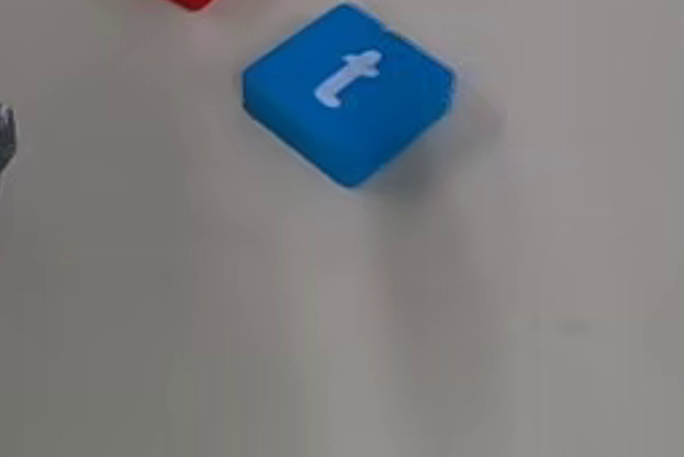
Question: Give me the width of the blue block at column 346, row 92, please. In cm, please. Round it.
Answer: ~3 centimeters

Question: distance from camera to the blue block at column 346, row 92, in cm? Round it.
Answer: ~21 centimeters

